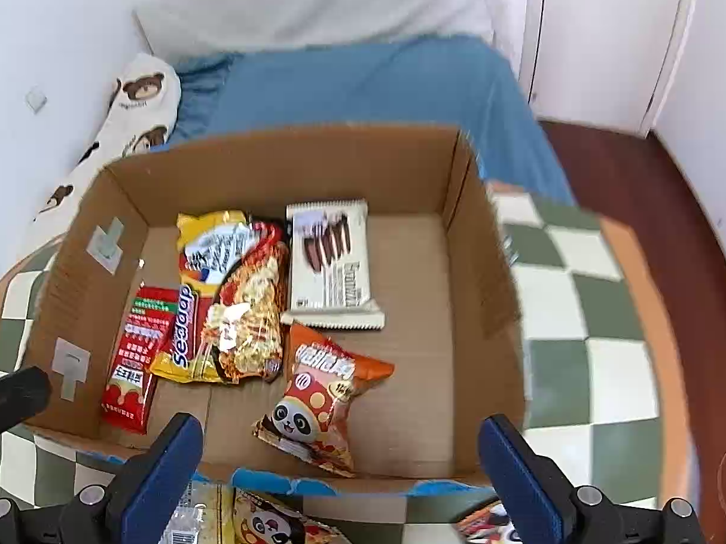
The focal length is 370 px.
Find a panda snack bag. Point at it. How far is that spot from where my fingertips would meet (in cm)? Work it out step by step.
Where the fingertips would meet: pixel (341, 412), depth ≈ 12.9 cm
Panda snack bag: pixel (306, 423), depth ≈ 23.1 cm
Forward = object depth − fingertip depth = 23.1 − 12.9 = 10.2 cm
Right of the fingertips ≈ -2.1 cm
Down from the fingertips ≈ 3.6 cm
Straight-line distance = √(forward² + right² + down²) = √(10.2² + (-2.1)² + 3.6²) = 11.0 cm
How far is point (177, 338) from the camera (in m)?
0.269
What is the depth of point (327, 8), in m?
1.058
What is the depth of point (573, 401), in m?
0.251
